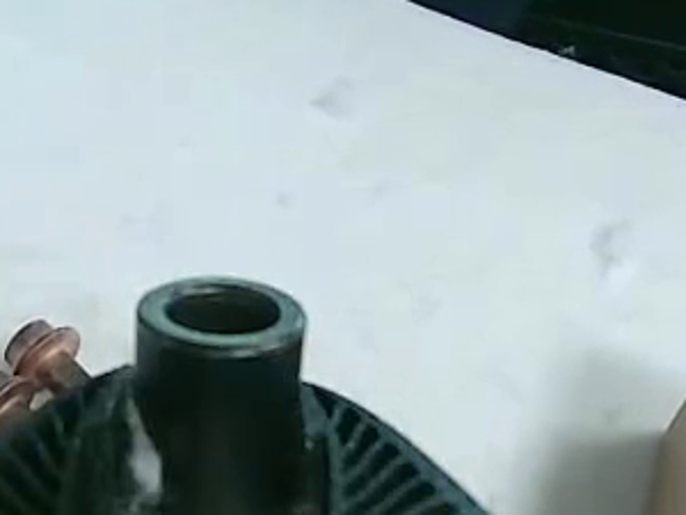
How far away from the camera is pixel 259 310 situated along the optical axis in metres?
0.132

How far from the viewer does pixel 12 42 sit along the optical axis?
14.86 inches

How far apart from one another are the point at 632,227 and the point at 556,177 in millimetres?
33

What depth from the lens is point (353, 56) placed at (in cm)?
42.2

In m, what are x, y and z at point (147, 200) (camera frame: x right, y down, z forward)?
(-0.062, -0.018, 0.325)

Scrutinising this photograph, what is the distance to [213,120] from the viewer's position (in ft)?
1.205

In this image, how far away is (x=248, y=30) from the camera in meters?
0.422

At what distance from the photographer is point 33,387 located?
244mm

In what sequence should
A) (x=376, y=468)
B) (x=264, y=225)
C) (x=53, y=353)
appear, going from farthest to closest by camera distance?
1. (x=264, y=225)
2. (x=53, y=353)
3. (x=376, y=468)

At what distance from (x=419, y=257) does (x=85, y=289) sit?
0.108m

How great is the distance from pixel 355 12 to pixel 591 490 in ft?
0.824

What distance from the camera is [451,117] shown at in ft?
1.322

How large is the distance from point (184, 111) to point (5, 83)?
6.4cm

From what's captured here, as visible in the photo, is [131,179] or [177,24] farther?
[177,24]

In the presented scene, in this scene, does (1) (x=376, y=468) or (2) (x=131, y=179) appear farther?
(2) (x=131, y=179)

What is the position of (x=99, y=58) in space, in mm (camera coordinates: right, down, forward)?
(-92, -76, 383)

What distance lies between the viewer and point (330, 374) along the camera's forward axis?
0.284 m

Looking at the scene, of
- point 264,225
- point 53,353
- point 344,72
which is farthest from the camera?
point 344,72

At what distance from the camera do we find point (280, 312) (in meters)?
0.128

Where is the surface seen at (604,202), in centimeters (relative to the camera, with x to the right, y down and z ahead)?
(9.3, -2.0, 38.0)

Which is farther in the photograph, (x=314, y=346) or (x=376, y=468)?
(x=314, y=346)

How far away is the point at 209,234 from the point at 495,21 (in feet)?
0.779

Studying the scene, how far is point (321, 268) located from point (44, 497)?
0.215 m
